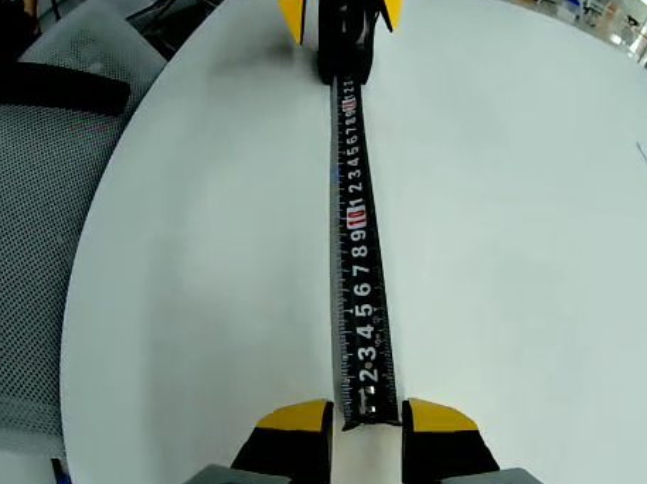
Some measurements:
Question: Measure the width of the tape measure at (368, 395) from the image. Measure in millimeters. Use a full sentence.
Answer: From the image, the width of the tape measure at (368, 395) is estimated at 23 millimeters.

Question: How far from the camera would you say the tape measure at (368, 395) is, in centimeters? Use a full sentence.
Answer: The tape measure at (368, 395) is at a depth of 11.7 centimeters.

